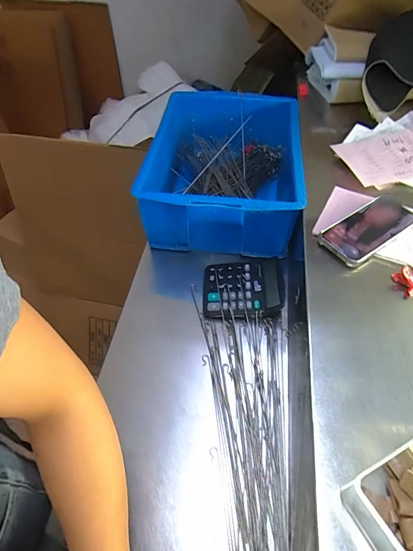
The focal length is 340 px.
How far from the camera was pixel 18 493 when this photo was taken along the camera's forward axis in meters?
0.407

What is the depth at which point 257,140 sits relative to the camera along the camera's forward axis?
877mm

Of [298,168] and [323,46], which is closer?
[298,168]

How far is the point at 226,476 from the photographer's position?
17.85 inches

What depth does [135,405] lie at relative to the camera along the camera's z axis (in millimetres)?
524

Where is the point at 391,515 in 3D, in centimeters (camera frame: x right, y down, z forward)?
(15.9, 20.7, 29.2)

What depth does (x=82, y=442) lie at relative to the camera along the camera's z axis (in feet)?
0.952

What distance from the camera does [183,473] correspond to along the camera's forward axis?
0.457 metres

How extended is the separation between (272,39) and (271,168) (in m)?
0.507

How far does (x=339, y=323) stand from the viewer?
43.8 centimetres

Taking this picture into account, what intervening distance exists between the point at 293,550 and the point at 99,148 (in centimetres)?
94.3

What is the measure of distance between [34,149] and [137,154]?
315 millimetres

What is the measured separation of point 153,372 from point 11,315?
0.372 metres

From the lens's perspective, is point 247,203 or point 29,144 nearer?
point 247,203

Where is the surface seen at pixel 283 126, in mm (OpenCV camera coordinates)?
(196, -379, 861)

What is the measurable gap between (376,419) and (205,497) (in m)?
0.239

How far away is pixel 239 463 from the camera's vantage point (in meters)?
0.462

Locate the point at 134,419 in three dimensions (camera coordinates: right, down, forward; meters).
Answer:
(-0.108, 0.217, 0.509)

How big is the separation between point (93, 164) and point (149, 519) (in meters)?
0.884

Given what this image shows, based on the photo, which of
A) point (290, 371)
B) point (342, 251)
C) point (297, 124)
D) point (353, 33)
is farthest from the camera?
point (353, 33)

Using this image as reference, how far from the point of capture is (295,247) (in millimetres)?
657

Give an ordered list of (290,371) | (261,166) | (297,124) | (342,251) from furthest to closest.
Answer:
(261,166) > (297,124) > (290,371) > (342,251)
